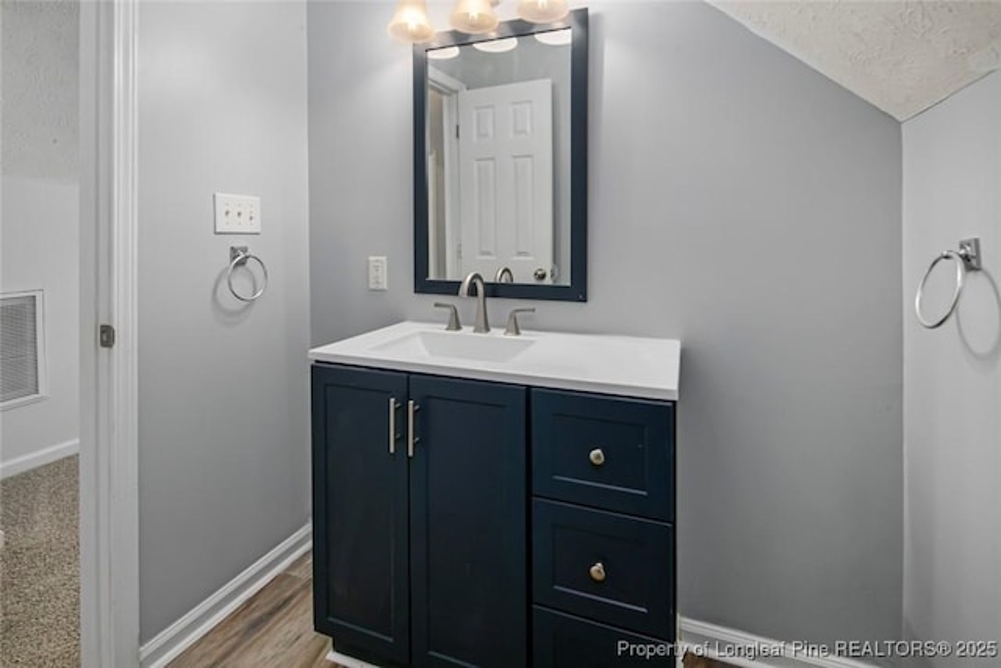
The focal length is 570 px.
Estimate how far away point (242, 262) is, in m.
1.832
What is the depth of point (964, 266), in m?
1.066
